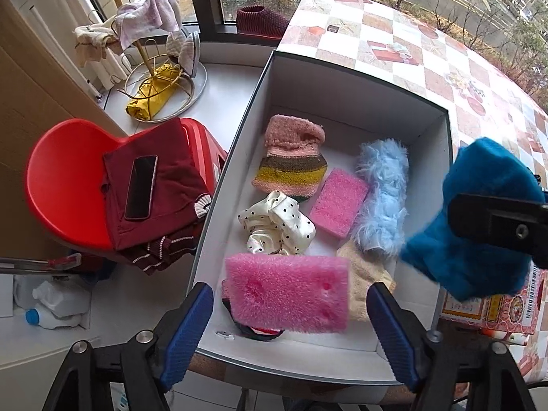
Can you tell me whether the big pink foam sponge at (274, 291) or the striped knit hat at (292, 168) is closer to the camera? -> The big pink foam sponge is closer to the camera.
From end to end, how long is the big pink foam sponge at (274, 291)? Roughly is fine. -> Estimated 5 cm.
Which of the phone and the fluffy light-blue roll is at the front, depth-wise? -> The fluffy light-blue roll is nearer.
